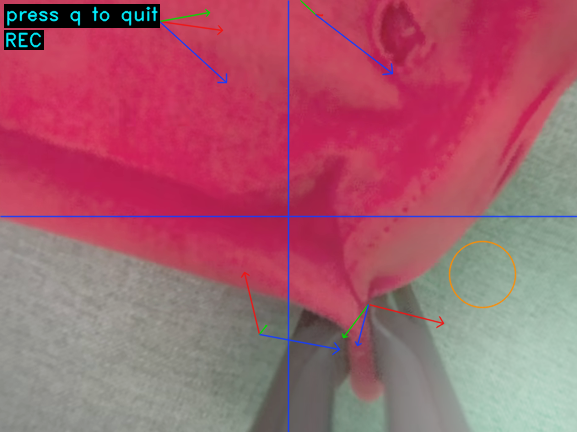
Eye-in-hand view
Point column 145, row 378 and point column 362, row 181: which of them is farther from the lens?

point column 145, row 378

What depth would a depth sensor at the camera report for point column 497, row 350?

8.2cm

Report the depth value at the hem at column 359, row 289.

7.7cm

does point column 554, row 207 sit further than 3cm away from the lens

yes

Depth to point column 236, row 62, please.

7.7cm

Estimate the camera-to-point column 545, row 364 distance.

8.0cm

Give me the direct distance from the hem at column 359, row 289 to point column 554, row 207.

4.2cm

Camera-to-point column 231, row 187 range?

8.3cm

